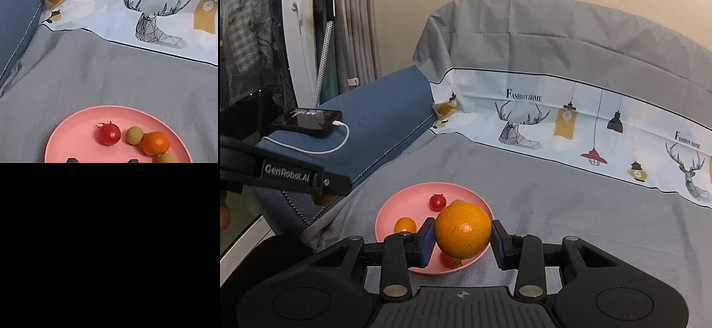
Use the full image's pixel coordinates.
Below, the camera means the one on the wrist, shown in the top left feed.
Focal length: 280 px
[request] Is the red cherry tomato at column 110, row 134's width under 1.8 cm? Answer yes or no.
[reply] no
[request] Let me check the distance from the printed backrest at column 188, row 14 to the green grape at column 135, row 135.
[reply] Best guess: 41.9 cm.
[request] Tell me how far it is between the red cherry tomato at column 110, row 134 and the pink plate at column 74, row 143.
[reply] roughly 5.1 cm
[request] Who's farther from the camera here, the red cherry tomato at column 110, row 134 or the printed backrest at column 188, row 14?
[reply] My answer is the printed backrest.
